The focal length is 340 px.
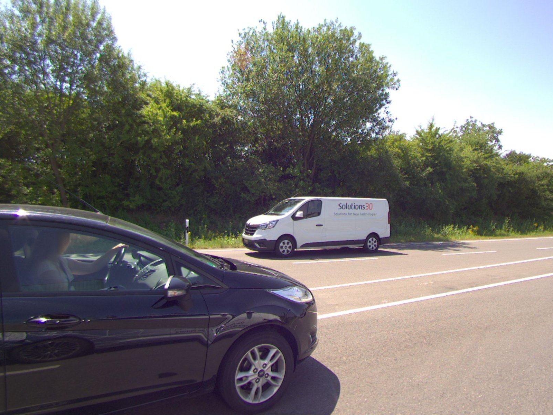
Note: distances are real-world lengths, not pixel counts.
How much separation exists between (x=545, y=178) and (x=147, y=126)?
38024 mm

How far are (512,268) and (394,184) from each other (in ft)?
50.0

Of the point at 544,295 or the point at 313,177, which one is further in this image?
the point at 313,177

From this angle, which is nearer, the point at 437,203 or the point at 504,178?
the point at 437,203

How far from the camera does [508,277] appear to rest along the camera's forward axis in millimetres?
7456

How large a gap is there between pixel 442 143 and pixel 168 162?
1882cm

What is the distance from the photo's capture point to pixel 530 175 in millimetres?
29400

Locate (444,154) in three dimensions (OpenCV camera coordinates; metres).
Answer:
(12.22, -3.72, 24.34)

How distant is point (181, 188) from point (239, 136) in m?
6.30

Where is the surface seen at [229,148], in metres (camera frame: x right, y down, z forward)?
(-2.82, -3.45, 20.81)

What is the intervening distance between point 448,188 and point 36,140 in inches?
1026

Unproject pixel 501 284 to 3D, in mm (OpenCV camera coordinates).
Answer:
(4574, 1509, 6736)

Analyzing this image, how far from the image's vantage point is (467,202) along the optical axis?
2833 cm

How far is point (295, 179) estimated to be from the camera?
814 inches

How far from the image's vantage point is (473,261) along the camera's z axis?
978cm

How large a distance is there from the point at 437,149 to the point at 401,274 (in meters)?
20.4

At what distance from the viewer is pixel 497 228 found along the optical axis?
24.3 metres

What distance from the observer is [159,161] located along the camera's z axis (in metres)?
19.0

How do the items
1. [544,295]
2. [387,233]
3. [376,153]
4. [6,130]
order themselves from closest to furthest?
1. [544,295]
2. [387,233]
3. [6,130]
4. [376,153]

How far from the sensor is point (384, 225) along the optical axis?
12.5 meters

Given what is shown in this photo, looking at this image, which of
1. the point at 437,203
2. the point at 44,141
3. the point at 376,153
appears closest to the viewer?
the point at 44,141

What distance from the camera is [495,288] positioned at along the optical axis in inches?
253

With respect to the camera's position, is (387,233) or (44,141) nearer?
(387,233)
